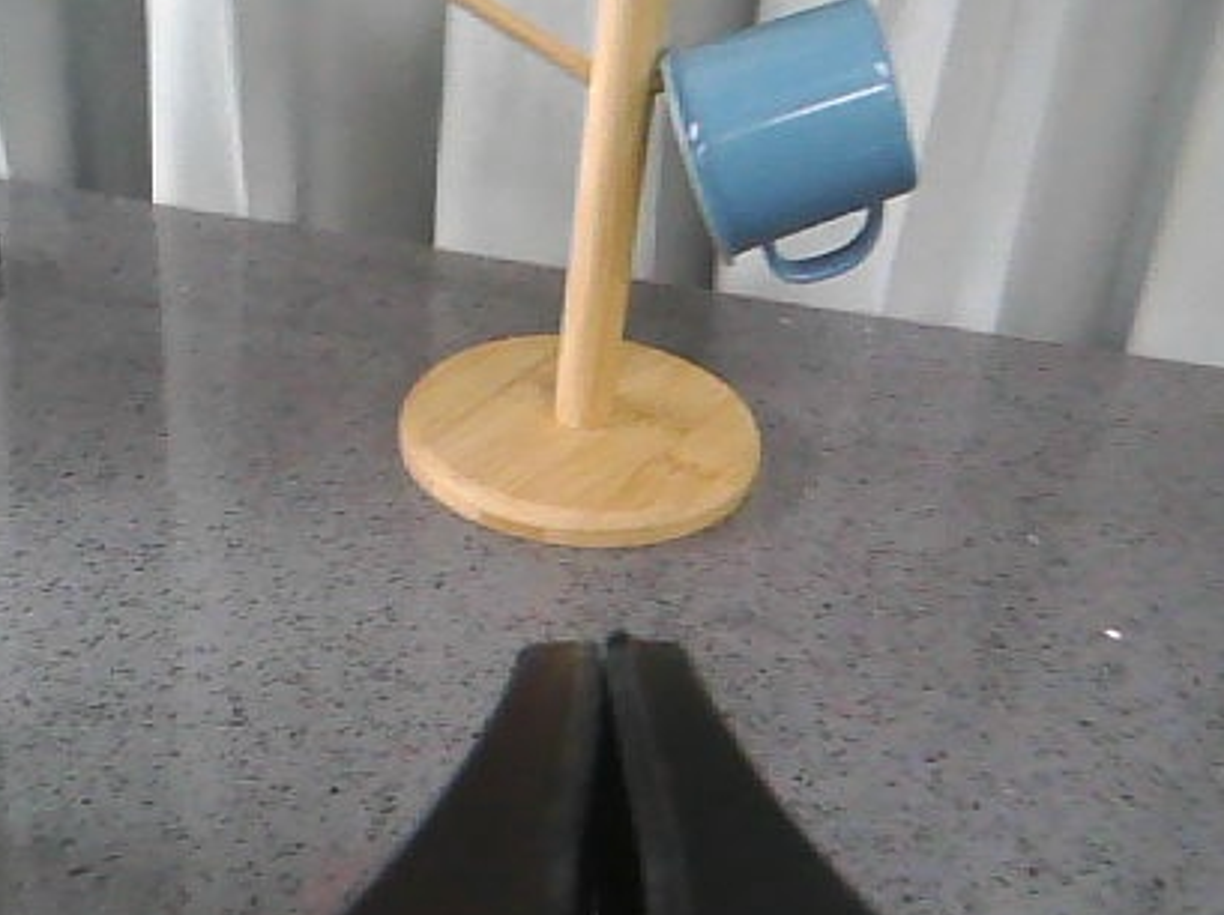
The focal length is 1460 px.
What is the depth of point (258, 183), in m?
0.68
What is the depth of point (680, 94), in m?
0.45
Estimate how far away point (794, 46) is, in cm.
45.2
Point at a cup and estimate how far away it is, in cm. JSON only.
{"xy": [791, 121], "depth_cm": 44.6}
